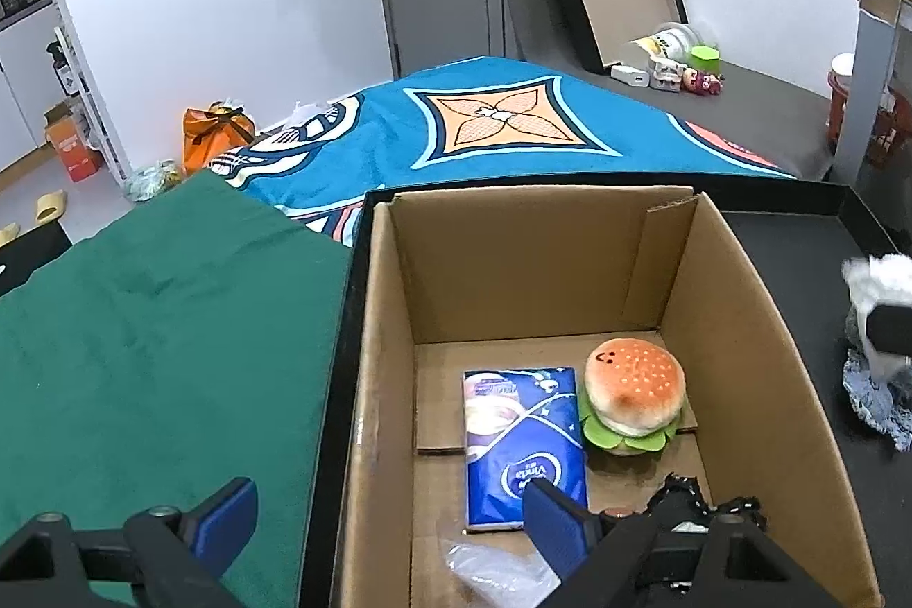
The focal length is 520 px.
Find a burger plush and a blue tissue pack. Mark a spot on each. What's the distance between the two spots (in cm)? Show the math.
Burger plush: pixel (632, 398), depth ≈ 20.0 cm
Blue tissue pack: pixel (520, 414), depth ≈ 21.6 cm
Difference across the image ≈ 4.6 cm
Depth difference = 21.6 − 20.0 = 1.6 cm
Total distance = √(difference across the image² + depth difference²) = √(4.6² + 1.6²) = 4.9 cm
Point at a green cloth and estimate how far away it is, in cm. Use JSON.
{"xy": [157, 364], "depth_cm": 33.0}
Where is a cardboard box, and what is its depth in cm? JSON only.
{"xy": [458, 295], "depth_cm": 26.0}
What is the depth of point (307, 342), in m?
0.320
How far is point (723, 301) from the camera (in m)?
0.191
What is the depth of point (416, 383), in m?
0.267
